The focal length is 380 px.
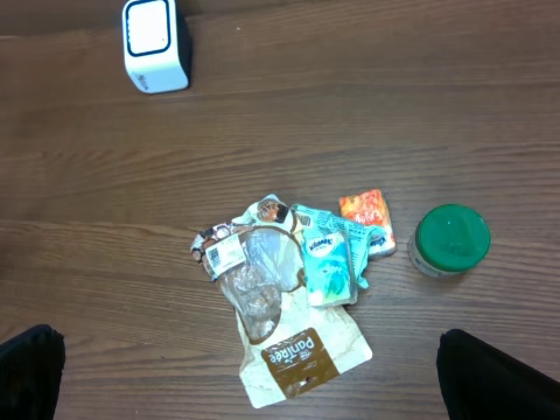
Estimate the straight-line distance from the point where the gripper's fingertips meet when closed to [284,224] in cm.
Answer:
37.7

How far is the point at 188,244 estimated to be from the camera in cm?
52.2

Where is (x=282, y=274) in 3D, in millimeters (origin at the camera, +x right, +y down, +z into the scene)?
(3, 77, 450)

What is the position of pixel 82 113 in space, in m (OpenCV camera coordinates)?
(-0.342, -0.167, 0.632)

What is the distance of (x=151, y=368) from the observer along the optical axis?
482mm

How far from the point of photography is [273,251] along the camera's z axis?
0.46 m

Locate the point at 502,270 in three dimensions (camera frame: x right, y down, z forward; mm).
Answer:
(248, 67, 437)

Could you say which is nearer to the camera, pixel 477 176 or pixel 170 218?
pixel 477 176

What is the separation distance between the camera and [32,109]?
660 millimetres

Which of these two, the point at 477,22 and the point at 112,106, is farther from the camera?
the point at 112,106

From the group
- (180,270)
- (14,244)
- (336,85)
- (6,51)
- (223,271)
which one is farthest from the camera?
(6,51)

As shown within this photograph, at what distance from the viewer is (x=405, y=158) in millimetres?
496

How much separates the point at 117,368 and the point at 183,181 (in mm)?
271

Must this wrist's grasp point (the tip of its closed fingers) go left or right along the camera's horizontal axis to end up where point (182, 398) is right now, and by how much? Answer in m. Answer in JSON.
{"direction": "left", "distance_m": 0.116}

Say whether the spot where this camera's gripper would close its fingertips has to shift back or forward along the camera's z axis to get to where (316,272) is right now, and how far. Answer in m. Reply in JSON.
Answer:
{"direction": "forward", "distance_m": 0.318}

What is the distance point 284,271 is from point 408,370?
0.574ft

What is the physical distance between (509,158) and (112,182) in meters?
0.55

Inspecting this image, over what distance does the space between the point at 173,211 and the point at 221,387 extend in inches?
9.64

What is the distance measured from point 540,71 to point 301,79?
30.6cm

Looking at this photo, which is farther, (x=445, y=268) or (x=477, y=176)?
(x=477, y=176)

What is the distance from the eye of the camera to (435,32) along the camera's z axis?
1.773 feet

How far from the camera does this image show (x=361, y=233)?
1.390ft

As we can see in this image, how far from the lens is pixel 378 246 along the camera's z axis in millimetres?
447

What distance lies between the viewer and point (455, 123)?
1.630 ft

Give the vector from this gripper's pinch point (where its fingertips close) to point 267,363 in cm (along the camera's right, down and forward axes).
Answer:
(-0.9, 13.9, 33.3)

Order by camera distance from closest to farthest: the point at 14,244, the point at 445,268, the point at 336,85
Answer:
the point at 445,268 < the point at 336,85 < the point at 14,244

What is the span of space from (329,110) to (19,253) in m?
0.53
